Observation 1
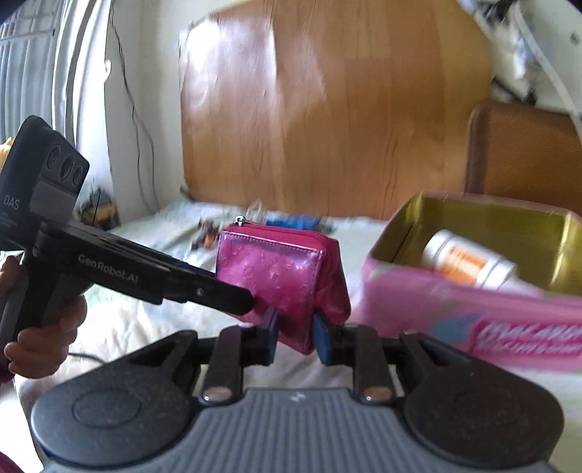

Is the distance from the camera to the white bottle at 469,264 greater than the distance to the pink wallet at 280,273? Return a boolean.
true
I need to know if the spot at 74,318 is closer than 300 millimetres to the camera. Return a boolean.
true
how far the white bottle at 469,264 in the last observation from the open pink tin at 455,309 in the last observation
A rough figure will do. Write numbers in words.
eighty-eight millimetres
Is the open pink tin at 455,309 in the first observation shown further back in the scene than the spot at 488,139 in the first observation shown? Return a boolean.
false
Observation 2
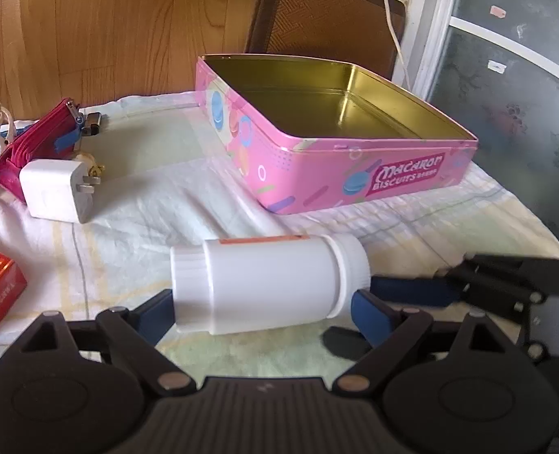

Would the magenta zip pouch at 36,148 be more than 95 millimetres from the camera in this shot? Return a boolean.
true
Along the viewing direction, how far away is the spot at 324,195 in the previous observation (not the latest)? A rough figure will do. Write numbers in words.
five hundred forty-eight millimetres
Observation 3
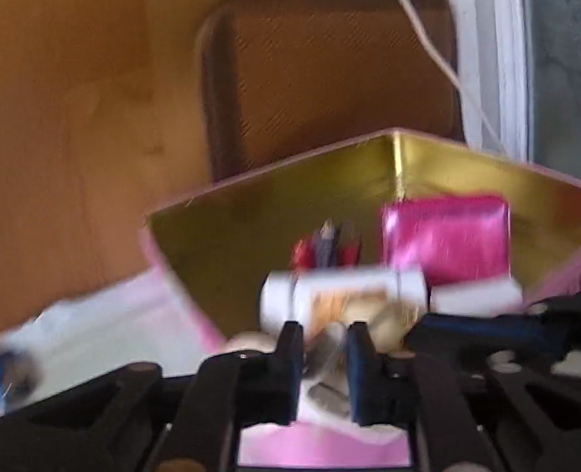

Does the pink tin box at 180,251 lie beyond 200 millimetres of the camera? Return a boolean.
true
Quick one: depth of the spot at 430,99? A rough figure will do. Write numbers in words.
five hundred ninety-six millimetres
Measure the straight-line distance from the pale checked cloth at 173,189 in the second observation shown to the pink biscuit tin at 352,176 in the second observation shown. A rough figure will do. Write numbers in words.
one hundred fifty-five millimetres
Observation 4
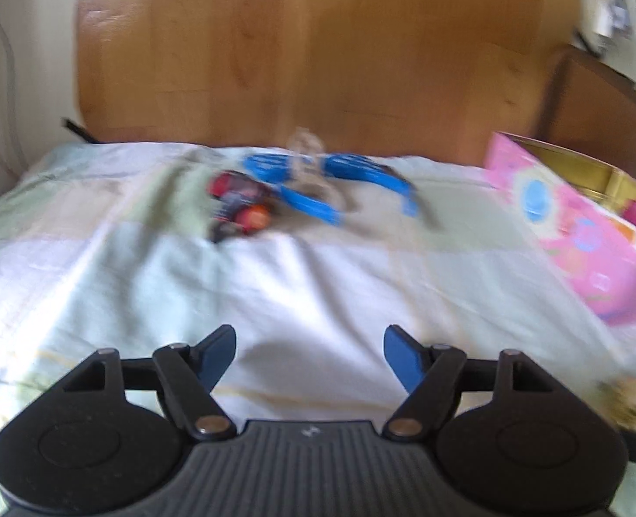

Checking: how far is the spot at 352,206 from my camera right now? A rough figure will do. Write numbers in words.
three hundred one millimetres
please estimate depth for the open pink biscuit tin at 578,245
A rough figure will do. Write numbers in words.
two hundred twenty-one millimetres
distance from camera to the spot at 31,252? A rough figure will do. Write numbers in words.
two hundred thirteen millimetres
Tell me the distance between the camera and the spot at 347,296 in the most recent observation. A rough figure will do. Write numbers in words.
two hundred four millimetres
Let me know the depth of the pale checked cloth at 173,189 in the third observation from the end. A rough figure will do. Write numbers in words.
two hundred fifty-one millimetres
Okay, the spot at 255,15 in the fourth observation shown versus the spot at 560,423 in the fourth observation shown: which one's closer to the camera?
the spot at 560,423 in the fourth observation shown
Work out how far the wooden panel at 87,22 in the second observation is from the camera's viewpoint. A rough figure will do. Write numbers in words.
two hundred eighty-seven millimetres
